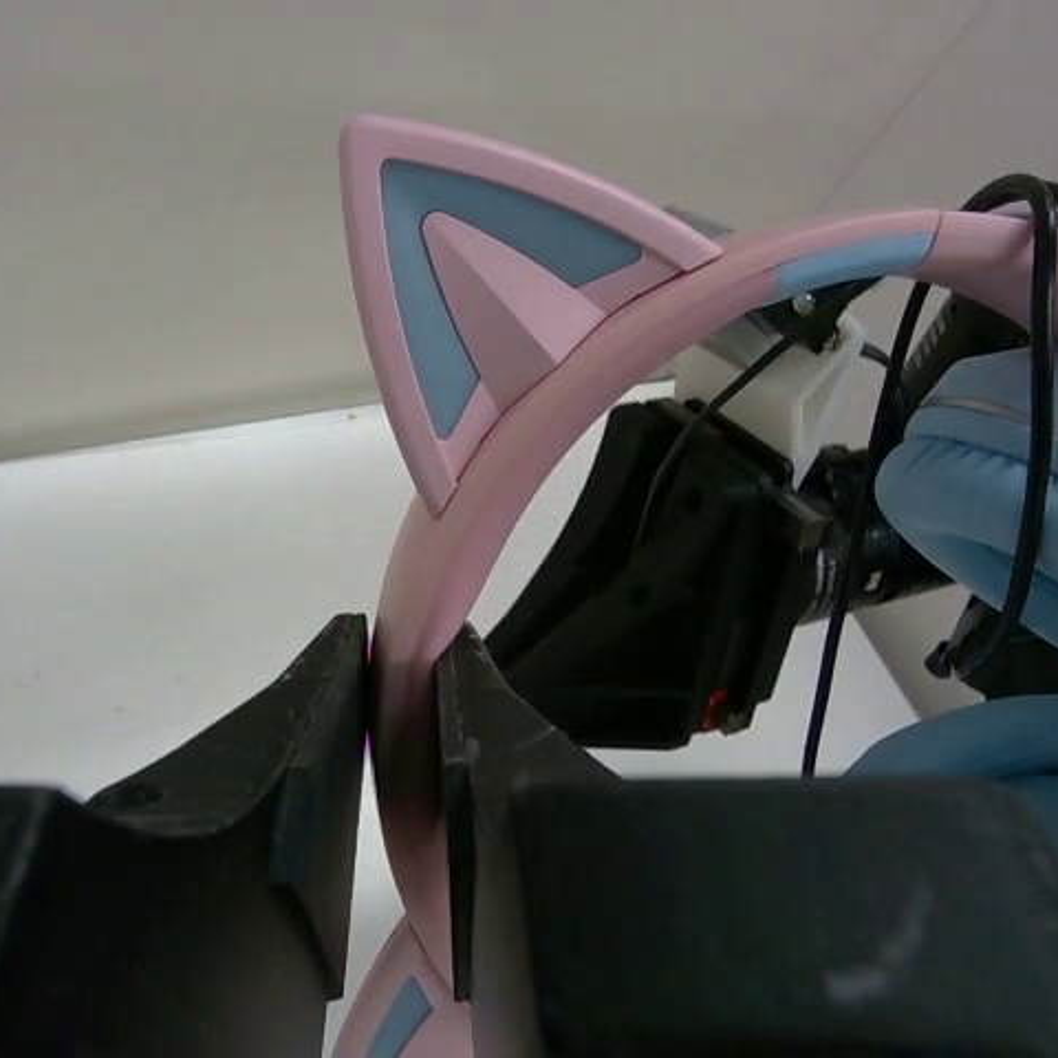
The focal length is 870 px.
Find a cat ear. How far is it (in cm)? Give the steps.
Position in the image: (492, 254)
Edges: (346, 127), (558, 359)
Apparent size = √((558 − 346)² + (359 − 127)²) = 314 px
True size ≈ 4.3 cm
Distance from the camera = focal length × true size ÷ apparent size = 870 × 4.3 ÷ 314 = 11.9 cm
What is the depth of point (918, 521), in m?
0.157
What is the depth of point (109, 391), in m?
0.645
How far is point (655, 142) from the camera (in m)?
0.655
